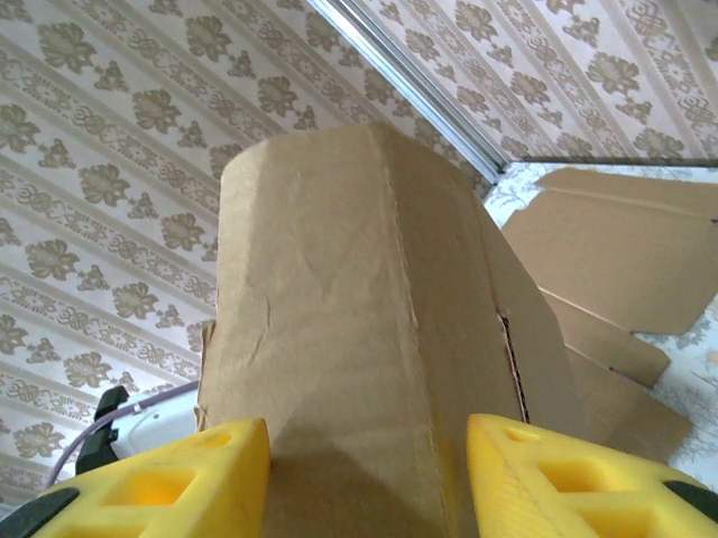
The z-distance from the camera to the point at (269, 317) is 11.1 centimetres.
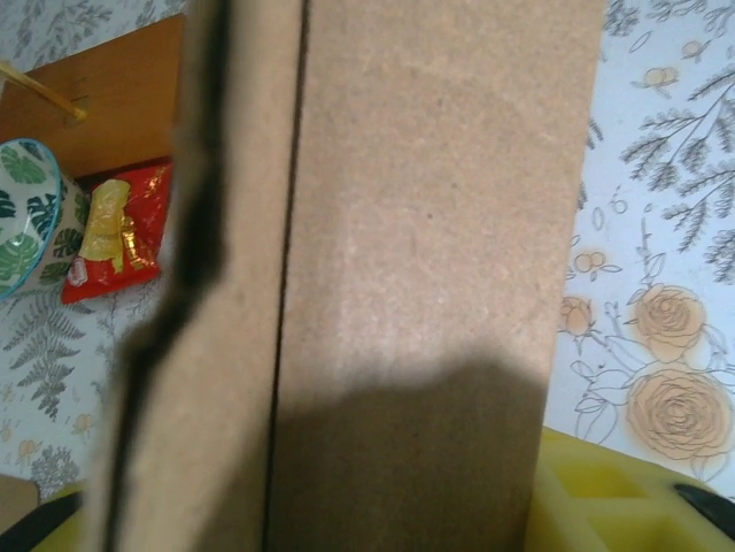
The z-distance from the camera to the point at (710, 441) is 18.3 centimetres.
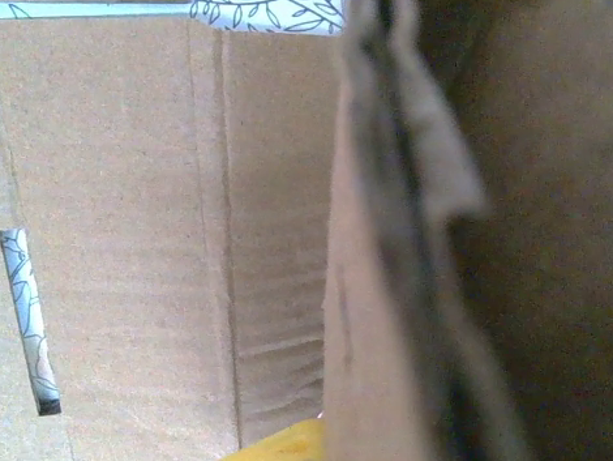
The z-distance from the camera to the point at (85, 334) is 15.3 centimetres.
